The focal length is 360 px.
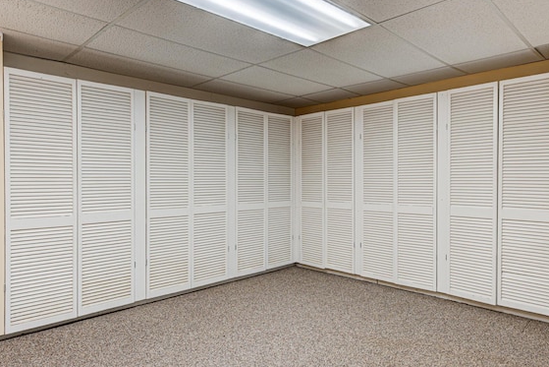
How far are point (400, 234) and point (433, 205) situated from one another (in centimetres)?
54

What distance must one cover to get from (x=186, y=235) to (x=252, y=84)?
6.37 feet

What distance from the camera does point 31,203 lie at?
10.4ft

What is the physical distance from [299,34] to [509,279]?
2981mm

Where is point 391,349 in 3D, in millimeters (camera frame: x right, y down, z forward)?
(910, 1290, 2735)

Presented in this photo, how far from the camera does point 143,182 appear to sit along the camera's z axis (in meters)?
3.87

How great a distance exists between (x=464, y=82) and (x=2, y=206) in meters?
4.60

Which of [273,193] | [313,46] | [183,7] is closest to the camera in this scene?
[183,7]

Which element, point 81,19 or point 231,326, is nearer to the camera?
point 81,19

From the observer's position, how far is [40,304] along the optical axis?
3.18 m

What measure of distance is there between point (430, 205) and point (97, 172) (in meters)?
3.50

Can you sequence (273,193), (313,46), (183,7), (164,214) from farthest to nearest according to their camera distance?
1. (273,193)
2. (164,214)
3. (313,46)
4. (183,7)

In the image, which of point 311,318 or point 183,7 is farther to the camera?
point 311,318

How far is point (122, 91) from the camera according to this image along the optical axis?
146 inches

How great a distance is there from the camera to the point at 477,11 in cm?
233

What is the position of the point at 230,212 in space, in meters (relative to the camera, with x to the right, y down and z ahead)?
(-0.57, 0.37, 4.64)

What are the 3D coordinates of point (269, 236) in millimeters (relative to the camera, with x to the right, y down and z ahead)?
(-66, 758, 5091)

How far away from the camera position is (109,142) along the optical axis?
11.9ft

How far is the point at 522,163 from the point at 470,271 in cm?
118

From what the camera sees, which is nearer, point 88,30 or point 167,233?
point 88,30

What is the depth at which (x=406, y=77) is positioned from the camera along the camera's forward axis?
12.8 feet

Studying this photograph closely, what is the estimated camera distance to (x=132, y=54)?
10.6 ft

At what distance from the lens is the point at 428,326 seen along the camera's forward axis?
3.16 metres
